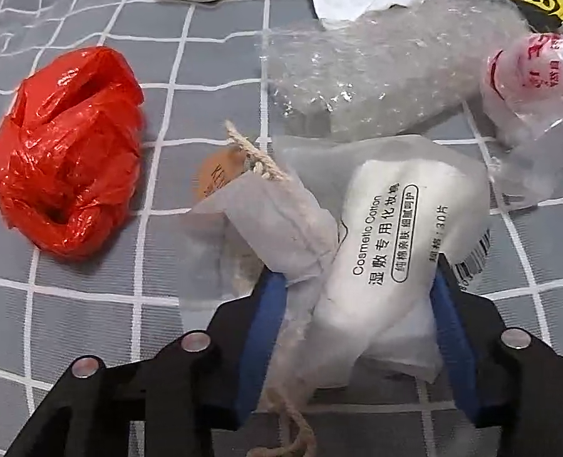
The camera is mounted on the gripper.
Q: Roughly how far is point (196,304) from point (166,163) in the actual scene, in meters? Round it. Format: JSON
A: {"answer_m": 0.07}
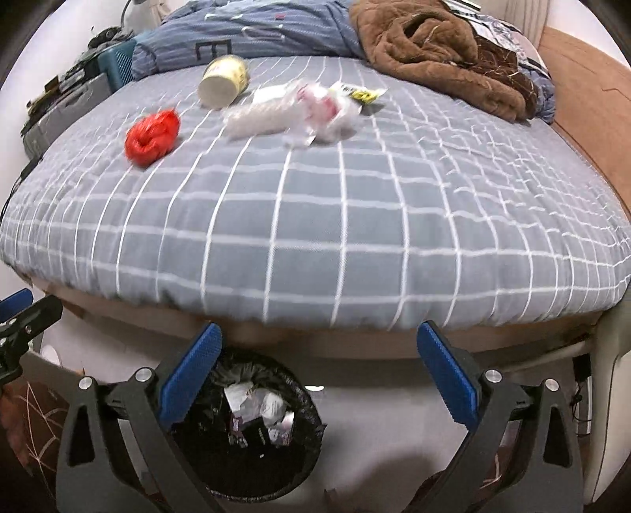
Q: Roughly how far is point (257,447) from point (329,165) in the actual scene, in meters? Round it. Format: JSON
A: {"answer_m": 0.58}
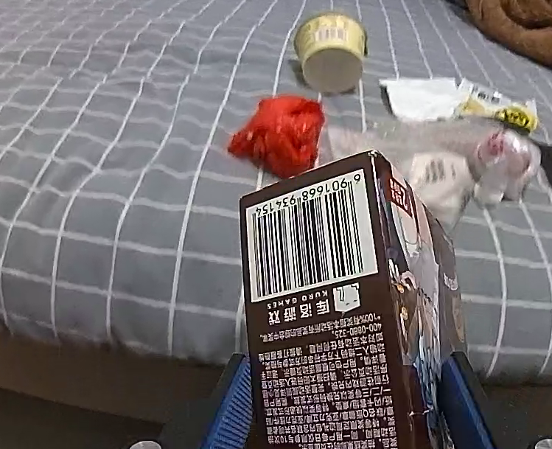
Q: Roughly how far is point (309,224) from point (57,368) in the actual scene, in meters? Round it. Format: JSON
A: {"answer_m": 0.41}
